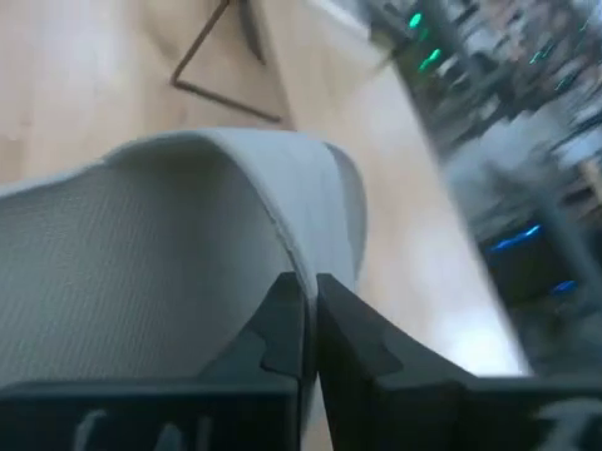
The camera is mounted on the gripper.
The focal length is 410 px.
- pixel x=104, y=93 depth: 358 mm
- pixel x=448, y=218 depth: 372 mm
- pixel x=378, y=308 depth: 238 mm
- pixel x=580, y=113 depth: 3707 mm
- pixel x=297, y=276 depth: 94 mm
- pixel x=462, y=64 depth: 3454 mm
